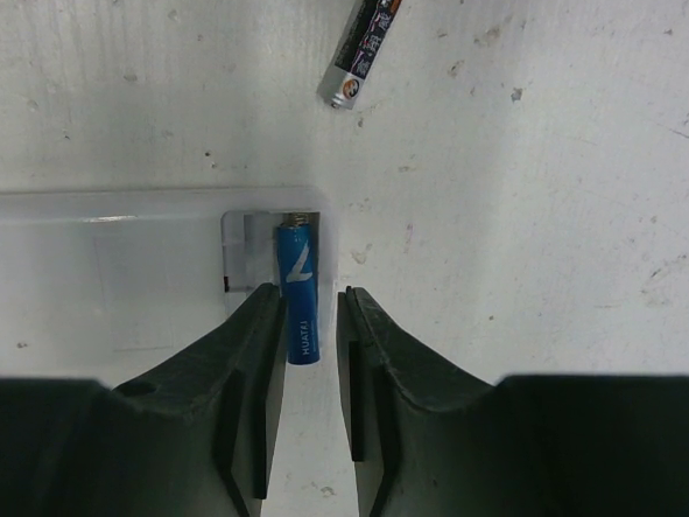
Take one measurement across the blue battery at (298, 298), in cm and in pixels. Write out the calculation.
Physical size ≈ 4.7 cm
Endpoints: (292, 214), (304, 364)
Size in pixels = √((304 - 292)² + (364 - 214)²) = 150 px
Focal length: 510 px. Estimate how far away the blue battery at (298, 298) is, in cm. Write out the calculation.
Distance = focal length · physical size / size in pixels = 510 · 4.7 / 150 = 16.0 cm
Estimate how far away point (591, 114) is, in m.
0.16
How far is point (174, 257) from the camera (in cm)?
14.4
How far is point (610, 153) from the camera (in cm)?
17.0
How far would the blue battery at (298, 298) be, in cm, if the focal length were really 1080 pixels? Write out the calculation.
Distance = focal length · physical size / size in pixels = 1080 · 4.7 / 150 = 33.8 cm
